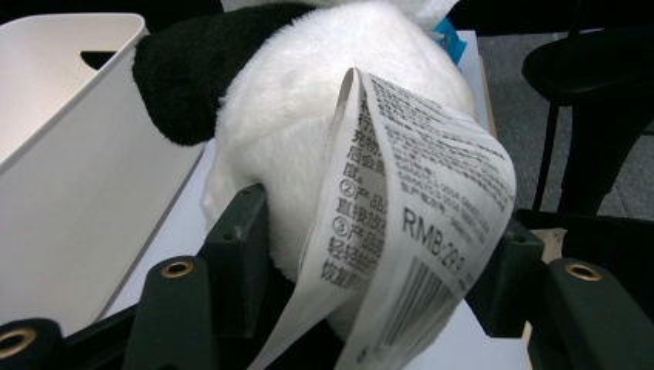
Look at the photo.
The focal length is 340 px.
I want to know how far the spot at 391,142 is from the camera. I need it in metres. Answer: 0.070 m
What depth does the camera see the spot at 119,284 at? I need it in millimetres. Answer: 295 mm
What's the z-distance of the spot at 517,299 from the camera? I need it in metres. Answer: 0.075 m
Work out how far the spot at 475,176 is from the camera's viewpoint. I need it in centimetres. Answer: 7.2 cm
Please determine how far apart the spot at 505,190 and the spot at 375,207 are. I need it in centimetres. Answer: 3.0 cm
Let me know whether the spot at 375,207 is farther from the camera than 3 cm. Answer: yes
